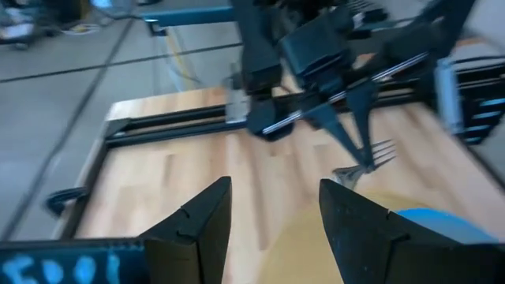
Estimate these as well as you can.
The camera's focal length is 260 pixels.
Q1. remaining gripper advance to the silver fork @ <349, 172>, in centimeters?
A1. Roughly 14.5 centimeters ahead of the tips.

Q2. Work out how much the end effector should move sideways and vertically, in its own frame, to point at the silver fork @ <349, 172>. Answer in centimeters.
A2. The gripper should go 8.9 centimeters right and 6.3 centimeters down.

